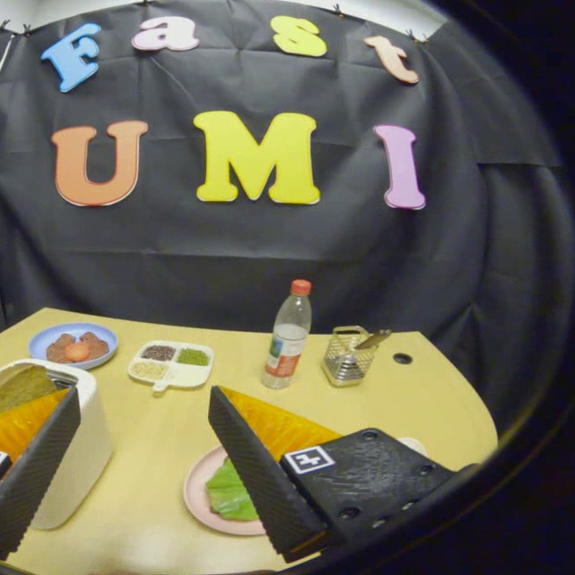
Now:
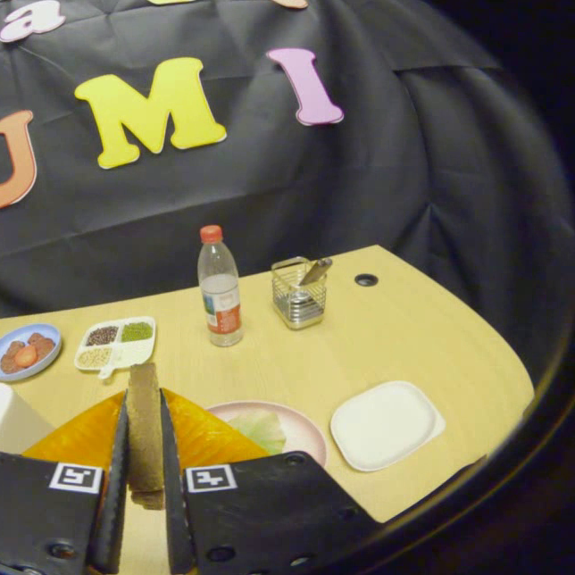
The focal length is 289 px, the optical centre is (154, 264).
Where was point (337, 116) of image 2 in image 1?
[420, 203]
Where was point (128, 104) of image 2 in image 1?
[240, 145]
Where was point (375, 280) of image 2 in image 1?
[409, 361]
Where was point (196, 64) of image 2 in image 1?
[310, 124]
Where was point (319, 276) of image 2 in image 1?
[373, 344]
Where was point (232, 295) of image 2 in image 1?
[299, 345]
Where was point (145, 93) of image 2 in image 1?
[258, 139]
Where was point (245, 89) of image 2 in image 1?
[347, 159]
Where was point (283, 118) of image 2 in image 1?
[372, 195]
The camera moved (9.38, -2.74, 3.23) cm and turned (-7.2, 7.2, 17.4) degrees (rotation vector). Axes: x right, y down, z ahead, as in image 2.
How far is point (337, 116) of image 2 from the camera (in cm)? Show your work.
In image 1: (420, 203)
Lens distortion: too large to triangulate
Depth by eye ≈ 59.6 cm
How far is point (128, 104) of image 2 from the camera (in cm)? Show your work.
In image 1: (240, 145)
Lens distortion: too large to triangulate
Depth by eye ≈ 66.0 cm
